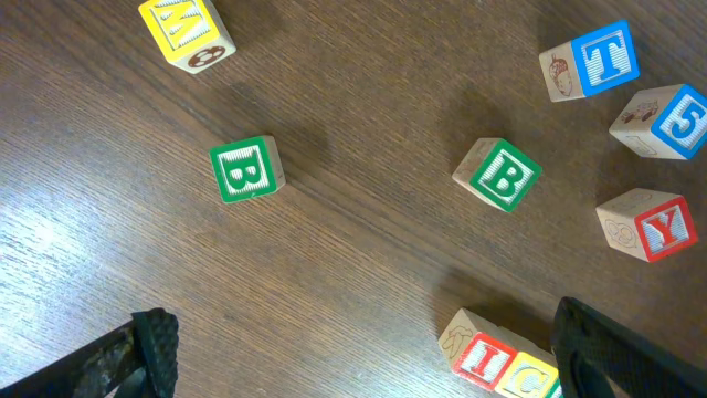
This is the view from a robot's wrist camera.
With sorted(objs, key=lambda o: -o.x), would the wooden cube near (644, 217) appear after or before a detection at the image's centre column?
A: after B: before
B
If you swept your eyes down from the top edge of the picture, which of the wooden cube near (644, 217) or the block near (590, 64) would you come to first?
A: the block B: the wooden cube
A
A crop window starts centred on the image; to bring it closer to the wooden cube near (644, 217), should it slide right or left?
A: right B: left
A
